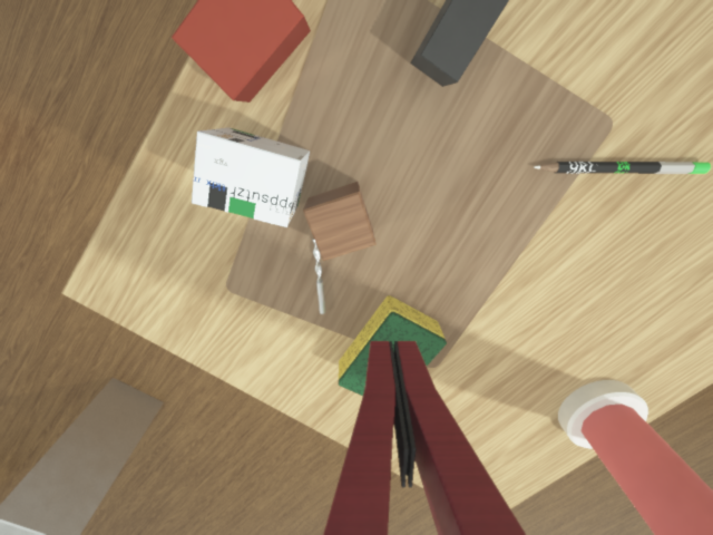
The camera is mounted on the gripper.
<question>Does the sponge at (389, 328) sit beyond the 13 centimeters mark from the camera?</question>
<answer>Yep.</answer>
<question>how far between the sponge at (389, 328) and the box at (248, 175)</question>
<answer>Roughly 17.3 centimeters in a straight line.</answer>
<question>Estimate the true distance between the point at (172, 185) and the block at (339, 221).</question>
<answer>Roughly 14.8 centimeters in a straight line.</answer>
<question>Say how far the pencil at (627, 167) is from the point at (277, 94).</question>
<answer>28.5 centimeters</answer>
<question>What's the z-distance of the box at (248, 175) from the camera?</question>
<answer>About 21.6 centimeters from the camera.</answer>
